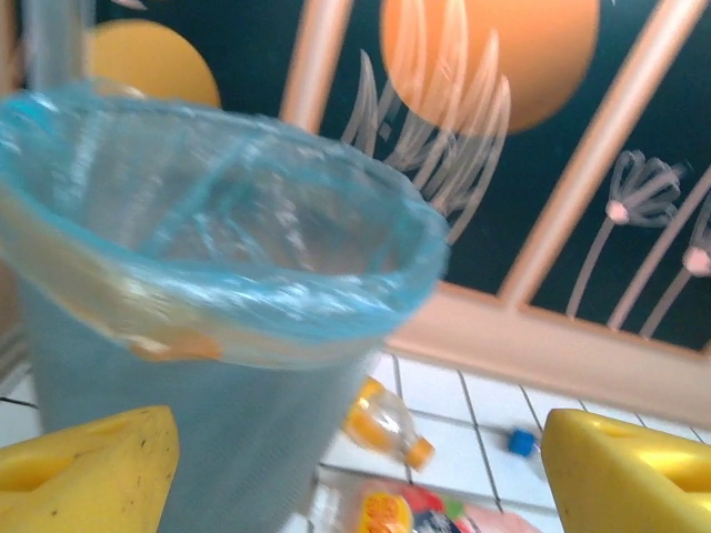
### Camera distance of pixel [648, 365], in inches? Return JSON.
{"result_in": 26.9}

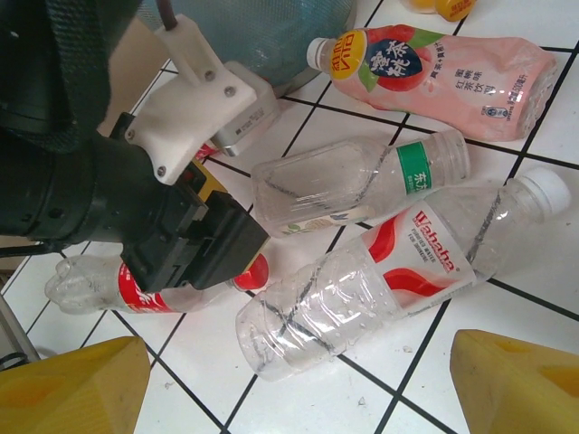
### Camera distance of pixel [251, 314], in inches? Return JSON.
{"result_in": 9.6}

